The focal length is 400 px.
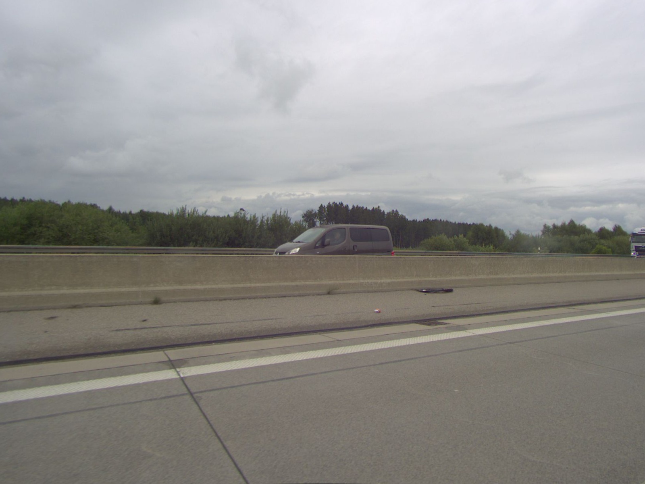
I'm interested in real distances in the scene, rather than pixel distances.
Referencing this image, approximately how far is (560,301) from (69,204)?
45854mm

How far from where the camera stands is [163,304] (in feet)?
24.3

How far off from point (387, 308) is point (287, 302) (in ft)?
7.03

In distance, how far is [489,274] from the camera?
41.4 ft

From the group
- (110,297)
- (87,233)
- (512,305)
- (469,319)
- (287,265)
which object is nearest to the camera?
(110,297)

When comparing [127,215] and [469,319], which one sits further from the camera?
[127,215]

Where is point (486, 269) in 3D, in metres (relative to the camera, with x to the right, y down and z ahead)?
(5.25, 0.86, 12.68)

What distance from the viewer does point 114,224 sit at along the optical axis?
42059 millimetres

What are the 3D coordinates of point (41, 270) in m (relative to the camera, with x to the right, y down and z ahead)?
(-4.76, 0.46, 6.75)

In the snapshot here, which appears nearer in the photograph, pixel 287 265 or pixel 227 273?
pixel 227 273

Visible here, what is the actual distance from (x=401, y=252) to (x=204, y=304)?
5.59m

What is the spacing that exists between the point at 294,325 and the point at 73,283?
394 cm

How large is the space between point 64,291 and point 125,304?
0.98 m

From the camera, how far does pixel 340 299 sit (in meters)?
8.96

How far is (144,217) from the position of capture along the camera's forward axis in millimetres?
45171

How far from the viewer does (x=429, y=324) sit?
23.9ft

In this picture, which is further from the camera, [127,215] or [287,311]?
[127,215]

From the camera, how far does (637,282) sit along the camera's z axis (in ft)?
50.3

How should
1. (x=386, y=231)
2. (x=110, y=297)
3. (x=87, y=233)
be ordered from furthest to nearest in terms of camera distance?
(x=87, y=233)
(x=386, y=231)
(x=110, y=297)

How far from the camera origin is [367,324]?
7.33 metres

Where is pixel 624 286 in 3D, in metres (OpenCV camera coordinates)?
(10.93, 1.54, 14.31)

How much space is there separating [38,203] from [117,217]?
7.54m

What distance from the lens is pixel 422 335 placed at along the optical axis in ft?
21.1
